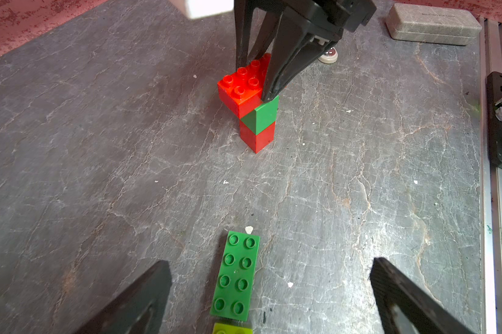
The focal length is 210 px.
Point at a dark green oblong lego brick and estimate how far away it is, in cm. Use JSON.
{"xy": [261, 117], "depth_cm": 21.8}
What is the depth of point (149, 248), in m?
0.206
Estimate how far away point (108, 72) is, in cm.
32.0
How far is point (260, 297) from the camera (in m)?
0.193
